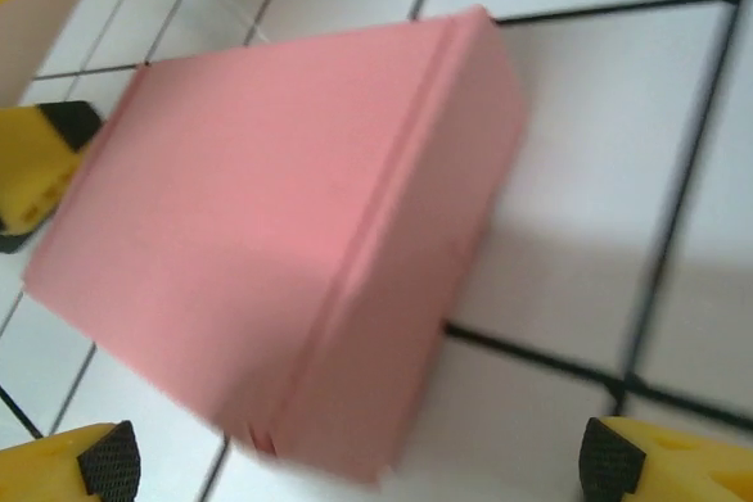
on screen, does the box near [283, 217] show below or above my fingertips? In the shot, the box near [283, 217] is above the fingertips.
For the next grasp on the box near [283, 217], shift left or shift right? With the gripper as reference, the box sits to the left.
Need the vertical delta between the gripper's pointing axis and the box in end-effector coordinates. In the tool frame, the up-or-down offset from the tool line to the box is 29 millimeters up.
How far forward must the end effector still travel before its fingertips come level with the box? In the pointing direction, the distance still to close between the jaws and the box is 42 millimeters.
